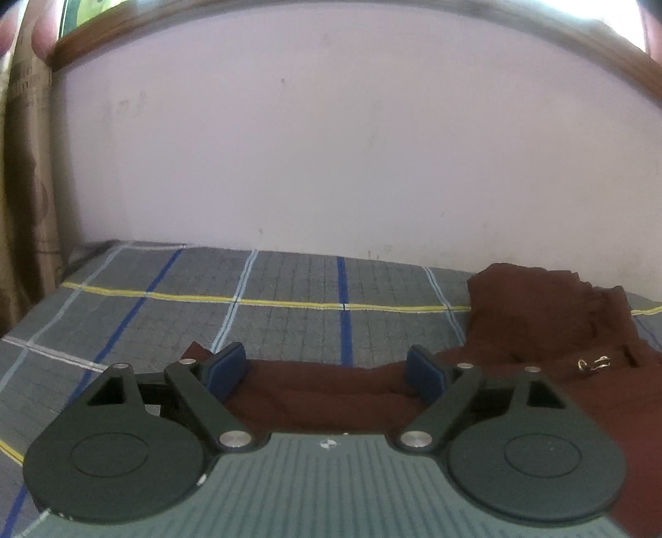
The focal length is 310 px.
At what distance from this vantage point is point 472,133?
11.96 inches

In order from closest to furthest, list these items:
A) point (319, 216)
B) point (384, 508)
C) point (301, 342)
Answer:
point (384, 508), point (301, 342), point (319, 216)

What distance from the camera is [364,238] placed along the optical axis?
383 mm

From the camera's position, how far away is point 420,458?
53 mm

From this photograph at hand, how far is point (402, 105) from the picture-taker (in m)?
0.301

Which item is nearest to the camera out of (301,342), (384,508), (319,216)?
(384,508)

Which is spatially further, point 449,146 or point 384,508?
point 449,146

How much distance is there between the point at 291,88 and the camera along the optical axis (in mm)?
302

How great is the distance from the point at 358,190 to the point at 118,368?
1.047ft

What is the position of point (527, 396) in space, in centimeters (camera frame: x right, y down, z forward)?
(5.9, 3.6, 7.1)

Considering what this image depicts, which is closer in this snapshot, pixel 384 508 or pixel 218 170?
pixel 384 508

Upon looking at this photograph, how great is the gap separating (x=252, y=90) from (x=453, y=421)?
36.1 centimetres

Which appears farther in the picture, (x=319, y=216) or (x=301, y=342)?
(x=319, y=216)

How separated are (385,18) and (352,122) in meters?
0.135

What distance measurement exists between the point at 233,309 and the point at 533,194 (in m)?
0.385

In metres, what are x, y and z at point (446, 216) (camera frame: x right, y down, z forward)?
(0.149, -0.070, 0.357)

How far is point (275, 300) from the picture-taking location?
0.309 m

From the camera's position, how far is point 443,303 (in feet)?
1.029

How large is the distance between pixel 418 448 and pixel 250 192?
354mm

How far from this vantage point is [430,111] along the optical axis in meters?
0.300

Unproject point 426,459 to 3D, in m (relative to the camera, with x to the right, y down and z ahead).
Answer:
(0.021, 0.038, 0.053)

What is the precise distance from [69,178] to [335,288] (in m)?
0.440

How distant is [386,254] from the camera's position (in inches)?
15.40
